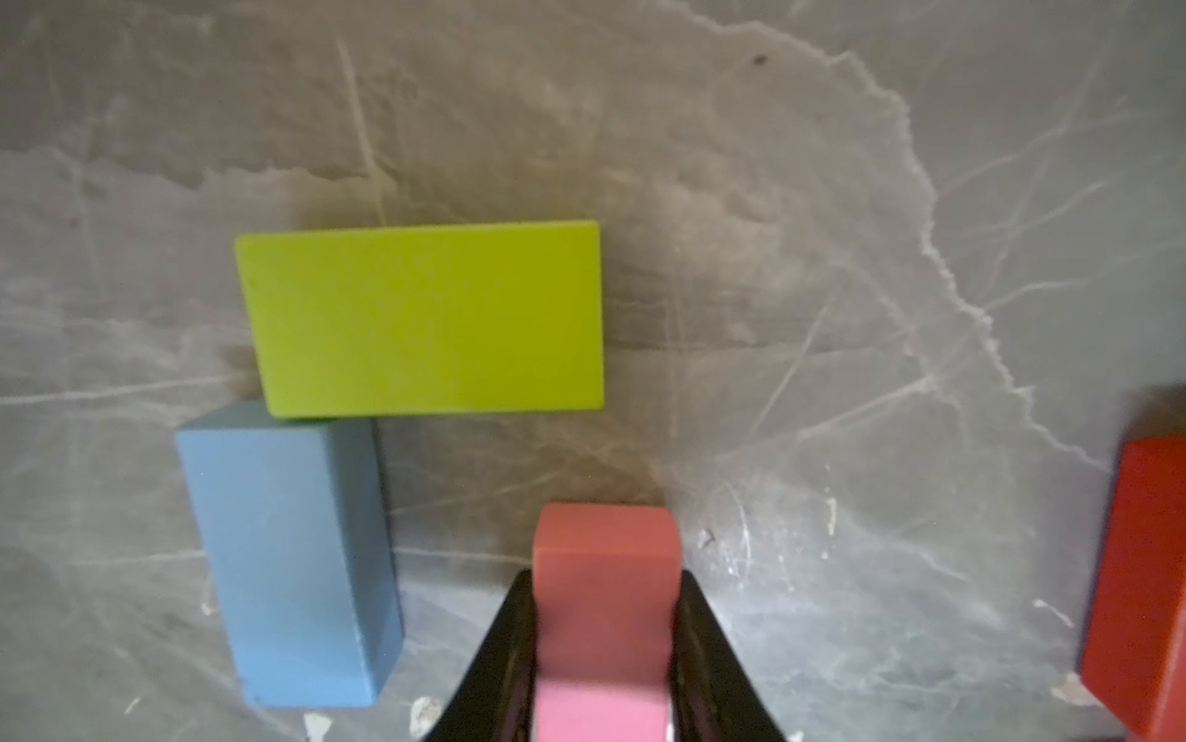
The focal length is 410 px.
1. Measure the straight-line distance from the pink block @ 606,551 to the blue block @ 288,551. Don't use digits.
Six centimetres
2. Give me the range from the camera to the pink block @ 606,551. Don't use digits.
Eight centimetres
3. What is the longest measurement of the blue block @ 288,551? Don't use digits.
Six centimetres
